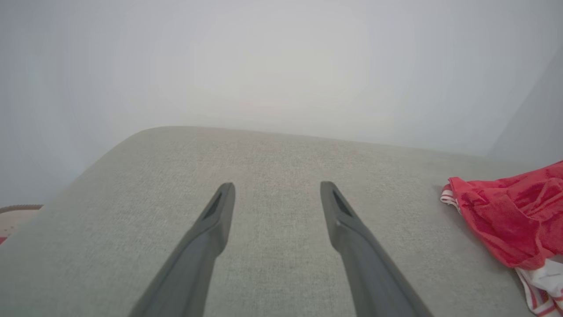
The point at [393, 39] is at a depth of 52 cm.
As the crow flies, the point at [425, 74] to the point at [85, 282] is 75 cm.
The camera sees the point at [445, 239] at a depth of 22 cm.
From the lens, the point at [200, 69] is about 55 cm away.
Depth-wise, of the point at [56, 281] and the point at [425, 74], the nearer is the point at [56, 281].
Seen from the camera, the point at [85, 282] lies at a depth of 17 cm.
